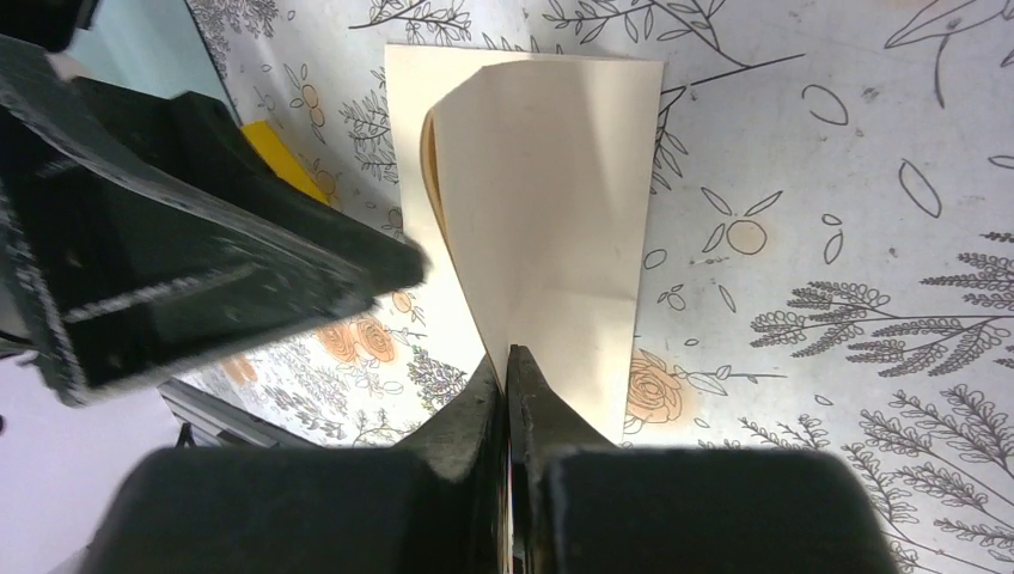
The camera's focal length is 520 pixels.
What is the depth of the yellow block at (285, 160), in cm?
22.9
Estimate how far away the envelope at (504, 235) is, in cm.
13.8
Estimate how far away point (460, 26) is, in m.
0.147
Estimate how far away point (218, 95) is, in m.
0.244
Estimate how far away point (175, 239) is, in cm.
14.5
